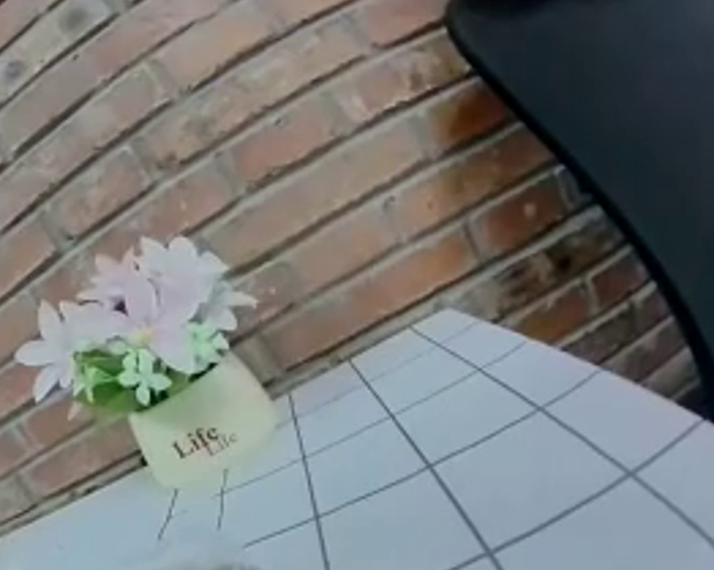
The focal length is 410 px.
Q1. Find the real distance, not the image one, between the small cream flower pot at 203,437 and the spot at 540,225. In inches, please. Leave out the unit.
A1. 16.4

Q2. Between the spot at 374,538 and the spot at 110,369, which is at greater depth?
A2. spot at 110,369

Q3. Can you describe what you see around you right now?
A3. I see a white surface with a dark grid pattern, and a potted arrangement of pale flowers sits on it. Behind it is a wall with a reddish-brown brick pattern. A large dark object fills the upper right of my view.

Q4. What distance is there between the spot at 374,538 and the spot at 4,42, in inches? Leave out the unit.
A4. 22.4

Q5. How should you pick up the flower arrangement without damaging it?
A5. Grip the pot gently by its sides, keep it upright and avoid squeezing the petals.

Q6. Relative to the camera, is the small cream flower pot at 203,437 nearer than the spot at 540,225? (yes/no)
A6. Yes.

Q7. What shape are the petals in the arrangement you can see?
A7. The larger petals are elongated ovals that narrow toward pointed tips.

